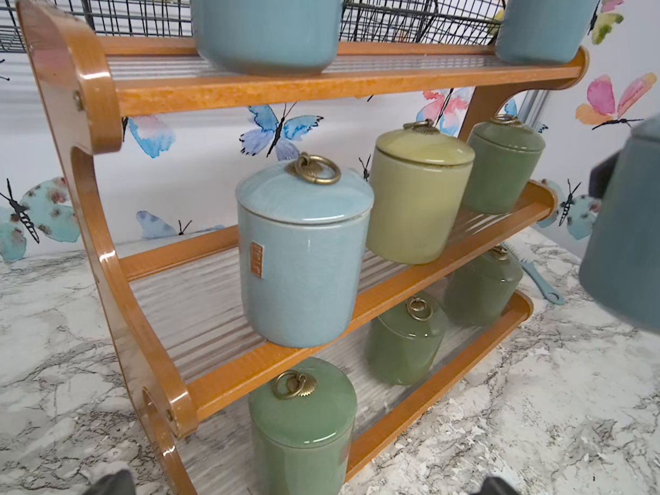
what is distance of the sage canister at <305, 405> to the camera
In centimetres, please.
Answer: 25.1 centimetres
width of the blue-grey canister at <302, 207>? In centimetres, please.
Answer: 7.1 centimetres
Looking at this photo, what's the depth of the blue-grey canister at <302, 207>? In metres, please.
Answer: 0.178 metres
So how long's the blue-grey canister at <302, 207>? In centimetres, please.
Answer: 10.5 centimetres
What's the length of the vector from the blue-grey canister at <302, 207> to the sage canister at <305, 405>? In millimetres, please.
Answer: 135 millimetres
